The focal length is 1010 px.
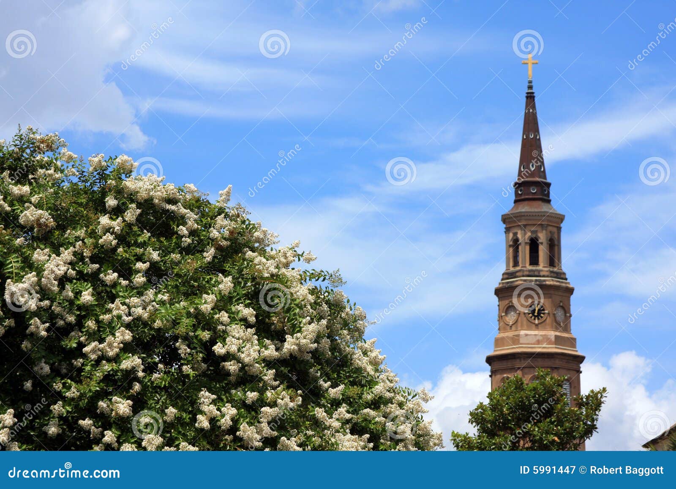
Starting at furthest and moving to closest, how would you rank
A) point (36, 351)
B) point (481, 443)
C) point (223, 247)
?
point (481, 443) → point (223, 247) → point (36, 351)

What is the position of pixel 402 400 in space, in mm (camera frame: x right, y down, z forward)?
(1357, 3297, 21344)

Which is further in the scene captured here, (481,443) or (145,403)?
(481,443)

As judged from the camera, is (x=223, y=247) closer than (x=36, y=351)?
No

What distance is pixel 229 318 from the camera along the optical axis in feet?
59.5

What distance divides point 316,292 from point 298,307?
1.38 m

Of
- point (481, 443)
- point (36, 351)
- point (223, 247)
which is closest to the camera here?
point (36, 351)

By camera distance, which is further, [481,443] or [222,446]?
[481,443]

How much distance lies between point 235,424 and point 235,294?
8.81ft

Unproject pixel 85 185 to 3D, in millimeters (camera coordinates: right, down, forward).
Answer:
(-5082, -1182, 20266)

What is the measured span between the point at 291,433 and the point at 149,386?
2683mm

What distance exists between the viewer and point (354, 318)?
832 inches

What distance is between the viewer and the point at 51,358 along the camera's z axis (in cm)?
1708

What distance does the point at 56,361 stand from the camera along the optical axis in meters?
17.1

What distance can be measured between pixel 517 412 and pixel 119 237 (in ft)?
141

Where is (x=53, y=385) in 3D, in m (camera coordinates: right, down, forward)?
(-4.80, 2.39, 17.02)

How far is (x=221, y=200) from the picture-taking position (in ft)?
68.8

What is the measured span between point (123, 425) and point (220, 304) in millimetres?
2861

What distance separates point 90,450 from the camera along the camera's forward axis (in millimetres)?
16594

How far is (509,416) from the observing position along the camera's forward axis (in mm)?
57781

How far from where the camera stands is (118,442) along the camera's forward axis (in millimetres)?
16750

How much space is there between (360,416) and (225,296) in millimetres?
3762
